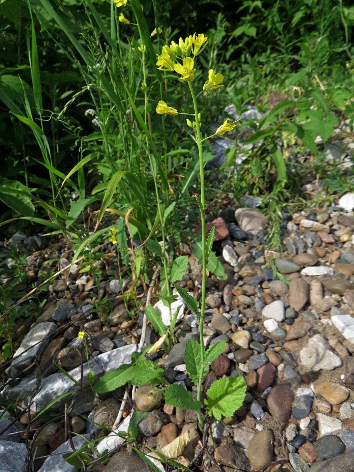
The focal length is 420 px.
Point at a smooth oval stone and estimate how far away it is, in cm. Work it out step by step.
Position in the image: (329, 446)
Edge pixels: (315, 449), (343, 443)
Size in the image = sqrt((343 - 315)**2 + (449 - 443)**2) = 29 px
Physical size ~ 2.4 cm
Depth = focal length * physical size / size in the image = 420 * 2.4 / 29 = 34.8 cm
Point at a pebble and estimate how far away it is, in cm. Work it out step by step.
Position in the image: (319, 355)
Edge pixels: (304, 347), (340, 366)
Size in the image = sqrt((340 - 304)**2 + (366 - 347)**2) = 41 px
Physical size ~ 3.9 cm
Depth = focal length * physical size / size in the image = 420 * 3.9 / 41 = 40.0 cm
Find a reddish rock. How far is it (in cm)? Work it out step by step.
Position in the image: (281, 402)
Edge pixels: (279, 422), (282, 382)
Size in the image = sqrt((282 - 279)**2 + (422 - 382)**2) = 40 px
Physical size ~ 3.7 cm
Depth = focal length * physical size / size in the image = 420 * 3.7 / 40 = 38.9 cm
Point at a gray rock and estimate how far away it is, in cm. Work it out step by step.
Position in the image: (31, 347)
Edge pixels: (9, 375), (63, 305)
Size in the image = sqrt((63 - 9)**2 + (375 - 305)**2) = 88 px
Physical size ~ 9.4 cm
Depth = focal length * physical size / size in the image = 420 * 9.4 / 88 = 44.9 cm
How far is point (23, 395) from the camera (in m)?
0.420
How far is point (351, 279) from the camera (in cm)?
47.8
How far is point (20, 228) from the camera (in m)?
0.602
